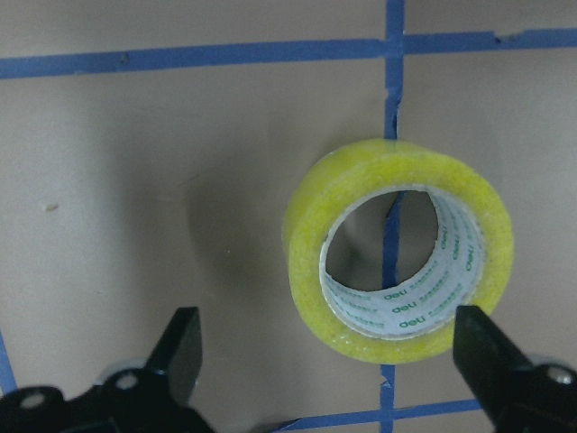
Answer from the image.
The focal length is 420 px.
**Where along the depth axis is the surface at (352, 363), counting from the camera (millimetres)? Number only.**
277

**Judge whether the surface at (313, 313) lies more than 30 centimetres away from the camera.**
No.

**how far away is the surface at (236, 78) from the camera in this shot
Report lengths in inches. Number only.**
8.5

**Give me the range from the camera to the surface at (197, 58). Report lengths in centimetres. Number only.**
21.2

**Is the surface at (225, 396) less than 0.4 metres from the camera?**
Yes.

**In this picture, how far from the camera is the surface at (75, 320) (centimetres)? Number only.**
25.0

